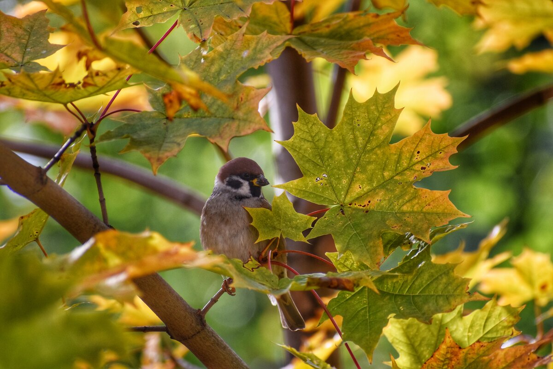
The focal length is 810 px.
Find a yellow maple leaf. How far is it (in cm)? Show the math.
Pixel: (409, 85)
Opposite edges: (360, 66), (450, 105)
Size in pixels = sqrt((450 - 360)^2 + (105 - 66)^2) = 98 px
True size ≈ 9.6 cm
Distance from the camera = focal length * true size / size in pixels = 810 * 9.6 / 98 = 79.3 cm
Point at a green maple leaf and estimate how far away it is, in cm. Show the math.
Pixel: (370, 176)
Opposite edges: (295, 133), (448, 221)
Size in pixels = sqrt((448 - 295)^2 + (221 - 133)^2) = 177 px
True size ≈ 10.1 cm
Distance from the camera = focal length * true size / size in pixels = 810 * 10.1 / 177 = 46.2 cm
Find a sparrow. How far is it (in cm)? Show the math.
Pixel: (238, 225)
Opposite edges: (219, 169), (292, 330)
Size in pixels = sqrt((292 - 219)^2 + (330 - 169)^2) = 177 px
True size ≈ 14.2 cm
Distance from the camera = focal length * true size / size in pixels = 810 * 14.2 / 177 = 65.0 cm
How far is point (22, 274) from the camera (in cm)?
35.9
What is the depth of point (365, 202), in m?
0.463
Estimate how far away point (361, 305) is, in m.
0.456
